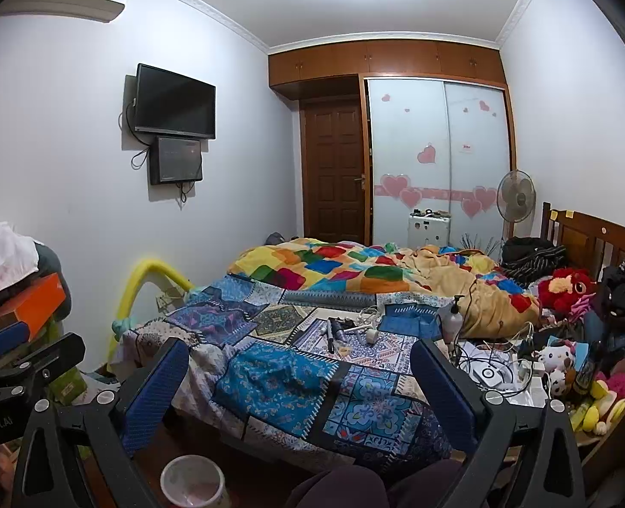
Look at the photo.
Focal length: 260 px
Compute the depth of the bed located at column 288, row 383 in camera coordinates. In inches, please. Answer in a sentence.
In this image, the depth of the bed located at column 288, row 383 is roughly 22.0 inches.

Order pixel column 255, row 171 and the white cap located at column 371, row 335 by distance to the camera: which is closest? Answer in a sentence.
Of pixel column 255, row 171 and the white cap located at column 371, row 335, the one in front from the camera's view is the white cap located at column 371, row 335.

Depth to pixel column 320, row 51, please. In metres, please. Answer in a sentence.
Pixel column 320, row 51 lies at roughly 2.202 metres from the camera.

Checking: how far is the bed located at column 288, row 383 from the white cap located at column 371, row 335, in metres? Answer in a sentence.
A string stretched from the bed located at column 288, row 383 to the white cap located at column 371, row 335 would measure 0.248 metres.

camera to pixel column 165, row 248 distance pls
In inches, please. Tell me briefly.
Pixel column 165, row 248 sits 57.6 inches from the camera.

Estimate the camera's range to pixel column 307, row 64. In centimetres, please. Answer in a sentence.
From the viewpoint of this photo, pixel column 307, row 64 is 227.8 centimetres away.

